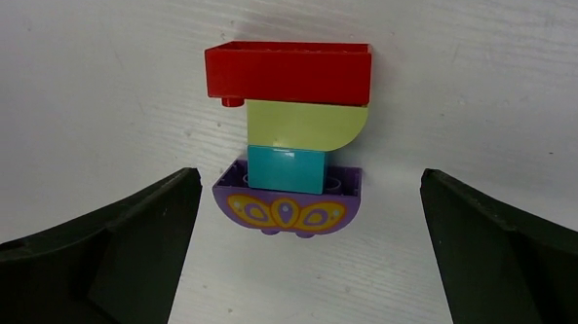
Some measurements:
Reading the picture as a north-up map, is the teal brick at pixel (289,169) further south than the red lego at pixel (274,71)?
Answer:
Yes
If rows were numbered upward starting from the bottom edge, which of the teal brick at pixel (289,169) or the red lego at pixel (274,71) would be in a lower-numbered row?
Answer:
The teal brick
